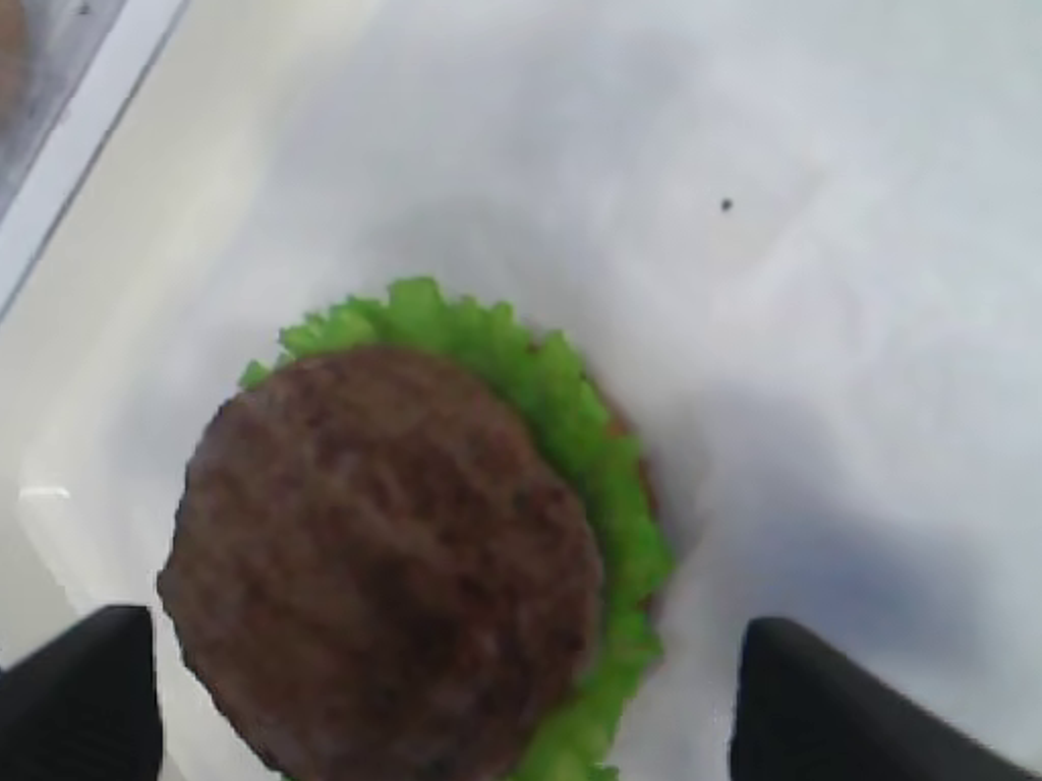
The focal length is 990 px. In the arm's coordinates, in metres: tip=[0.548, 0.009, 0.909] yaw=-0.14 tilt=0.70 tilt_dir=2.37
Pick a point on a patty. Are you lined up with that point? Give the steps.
Patty: at (385, 572)
Where the gripper would land if it went straight down: (704, 592)
Gap right in the image ≈ -0.040 m
Gap up in the image ≈ 0.005 m
Image right, in the arm's axes = (cos(yaw), sin(yaw)) = (cos(-0.14), sin(-0.14)) = (0.990, -0.140)
Image up, in the arm's axes = (-sin(yaw), cos(yaw)) = (0.140, 0.990)
Move = gap right × image right + gap up × image up = -0.040 × (0.990, -0.140) + 0.005 × (0.140, 0.990) = (-0.039, 0.011) m
New position = tip + move = (0.548, 0.009) + (-0.039, 0.011) = (0.509, 0.020) m
Distance to move = √((-0.039)² + 0.011²) = 0.041 m
Lined up (within 0.02 m)? 0.041 ≥ 0.02, so no
